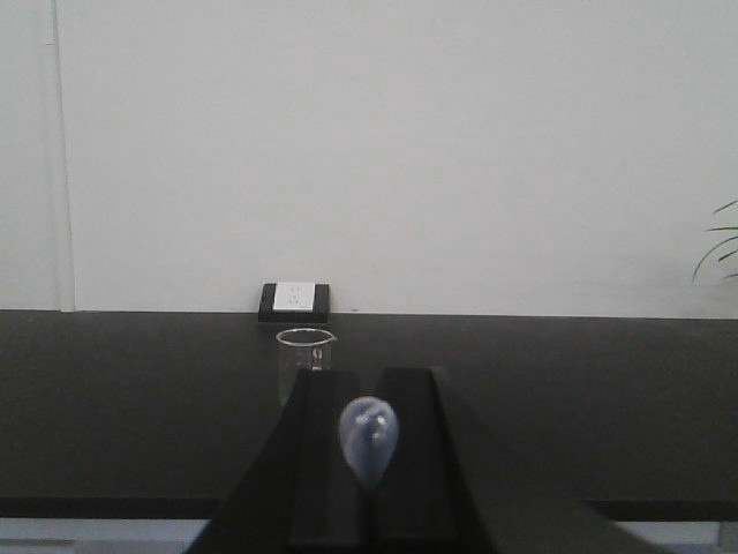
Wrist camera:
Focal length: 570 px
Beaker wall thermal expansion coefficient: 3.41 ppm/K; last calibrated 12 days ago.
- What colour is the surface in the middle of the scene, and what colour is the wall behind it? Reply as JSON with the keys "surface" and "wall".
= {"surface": "black", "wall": "white"}
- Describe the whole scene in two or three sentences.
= A dark gripper reaches in from the bottom of the view, with a rounded bluish-grey tip in front of it. Beyond it, a clear beaker stands on a black bench, with a power outlet at the back against a plain pale wall. A few thin green leaves poke in from the right.
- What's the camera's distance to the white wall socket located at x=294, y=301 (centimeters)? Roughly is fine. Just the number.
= 122
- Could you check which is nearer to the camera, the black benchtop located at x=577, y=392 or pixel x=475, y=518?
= pixel x=475, y=518
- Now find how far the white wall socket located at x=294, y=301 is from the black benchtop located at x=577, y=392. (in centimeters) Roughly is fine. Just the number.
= 61
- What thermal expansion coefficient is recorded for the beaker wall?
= The recorded thermal expansion coefficient of the beaker wall is 3.41 ppm/K.
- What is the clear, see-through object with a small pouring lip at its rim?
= It is a glass beaker.
